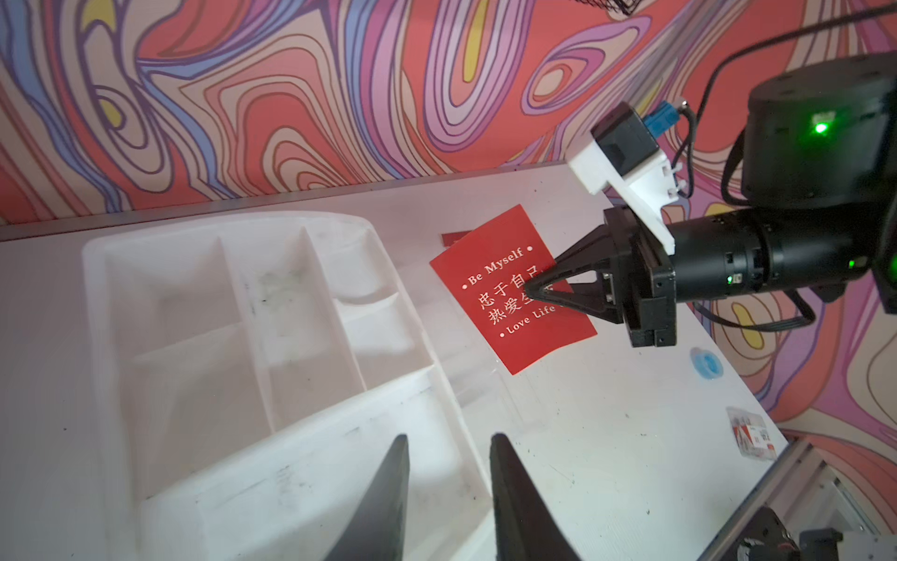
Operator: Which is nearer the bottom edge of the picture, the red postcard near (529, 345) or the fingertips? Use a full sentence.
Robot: The fingertips are nearer the bottom of the picture than the red postcard near (529, 345).
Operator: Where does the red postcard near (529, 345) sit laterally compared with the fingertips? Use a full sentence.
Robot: For the fingers to line up with the red postcard near (529, 345), the hand should shift 7.8 cm right.
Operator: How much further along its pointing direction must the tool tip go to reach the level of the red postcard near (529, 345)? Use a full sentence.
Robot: The gripper's remaining advance to be level with the red postcard near (529, 345) is 18.5 cm.
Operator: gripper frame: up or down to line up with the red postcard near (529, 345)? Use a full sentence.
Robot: For pointing at the red postcard near (529, 345), the required vertical shift in the end effector's frame is down.
